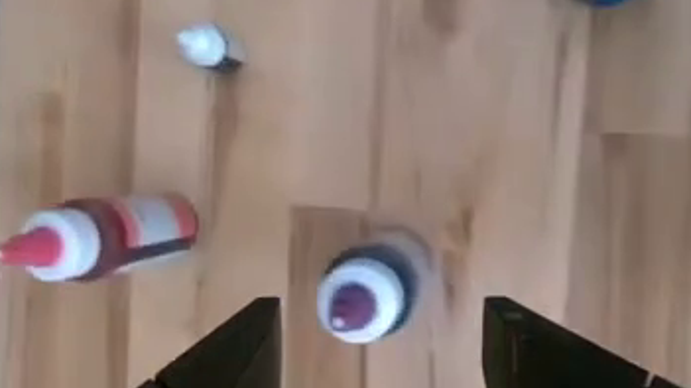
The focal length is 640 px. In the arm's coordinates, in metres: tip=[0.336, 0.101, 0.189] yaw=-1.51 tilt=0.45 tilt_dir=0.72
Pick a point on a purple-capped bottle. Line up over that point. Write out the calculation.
Purple-capped bottle: pixel (367, 296)
Spot straight below the gripper: (470, 250)
Gap right in the image ≈ -0.026 m
Gap up in the image ≈ -0.008 m
Image right, in the arm's axes = (cos(yaw), sin(yaw)) = (cos(-1.51), sin(-1.51)) = (0.061, -0.998)
Image up, in the arm's axes = (-sin(yaw), cos(yaw)) = (0.998, 0.061)
Move = gap right × image right + gap up × image up = -0.026 × (0.061, -0.998) + (-0.008) × (0.998, 0.061) = (-0.010, 0.025) m
Goal = tip + move = (0.336, 0.101) + (-0.010, 0.025) = (0.326, 0.126) m
Length of the move = √((-0.010)² + 0.025²) = 0.027 m
Lined up to begin with (within 0.02 m)? 0.027 ≥ 0.02, so no
